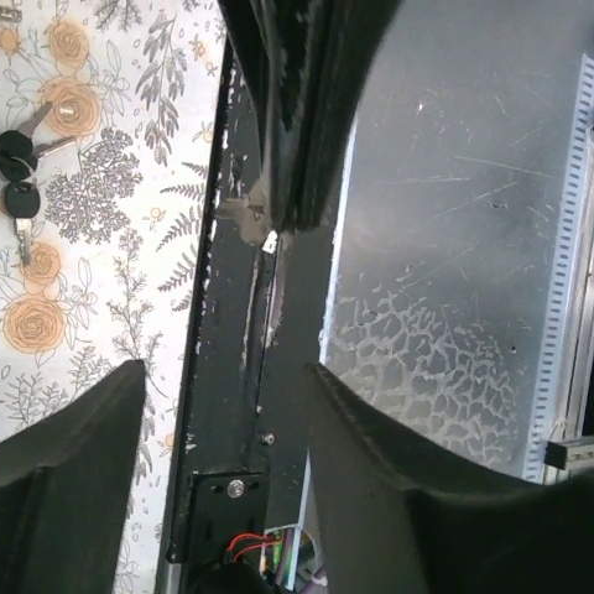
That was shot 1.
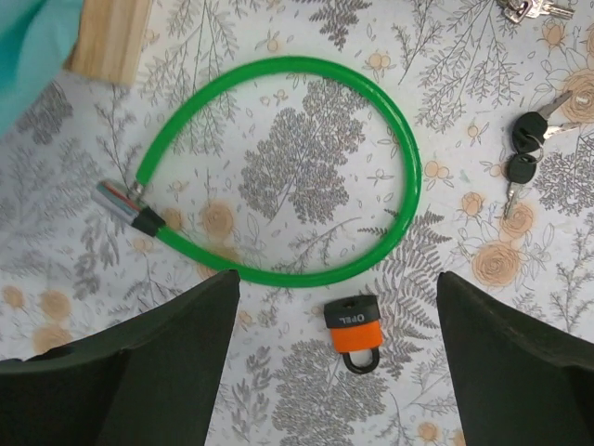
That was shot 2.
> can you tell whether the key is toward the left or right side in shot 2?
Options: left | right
right
